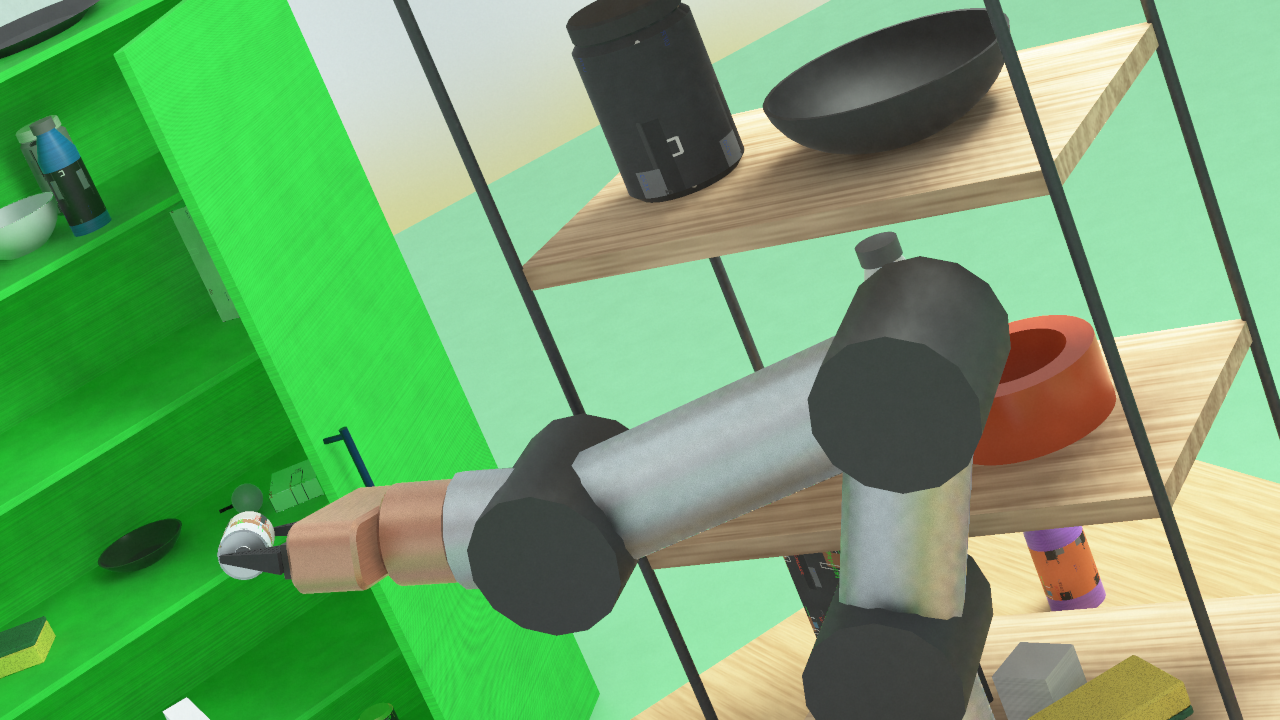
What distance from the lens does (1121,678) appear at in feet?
5.222

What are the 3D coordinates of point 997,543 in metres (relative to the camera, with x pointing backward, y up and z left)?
(-1.920, -0.149, -0.291)

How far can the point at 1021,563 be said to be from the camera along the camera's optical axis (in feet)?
6.154

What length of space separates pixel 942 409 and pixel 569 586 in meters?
0.272

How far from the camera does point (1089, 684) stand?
1600 mm

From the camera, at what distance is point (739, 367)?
14.385 ft

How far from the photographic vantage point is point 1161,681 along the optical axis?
61.82 inches

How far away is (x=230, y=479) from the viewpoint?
339.1 centimetres

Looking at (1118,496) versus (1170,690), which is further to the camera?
(1170,690)

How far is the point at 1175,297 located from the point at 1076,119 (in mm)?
2627

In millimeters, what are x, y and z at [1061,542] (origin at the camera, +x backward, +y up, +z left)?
(-1749, -135, -312)

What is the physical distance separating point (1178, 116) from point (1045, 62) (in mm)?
95

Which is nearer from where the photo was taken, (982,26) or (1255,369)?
(982,26)

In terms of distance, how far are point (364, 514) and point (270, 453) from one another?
1.991 metres

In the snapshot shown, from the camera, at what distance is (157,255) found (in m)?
3.300

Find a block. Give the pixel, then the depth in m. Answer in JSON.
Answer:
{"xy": [1037, 677], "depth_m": 1.602}

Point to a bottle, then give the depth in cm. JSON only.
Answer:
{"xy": [1066, 568], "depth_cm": 175.6}

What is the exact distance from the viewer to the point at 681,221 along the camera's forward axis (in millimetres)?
1490

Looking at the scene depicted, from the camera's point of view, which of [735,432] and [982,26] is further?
[982,26]
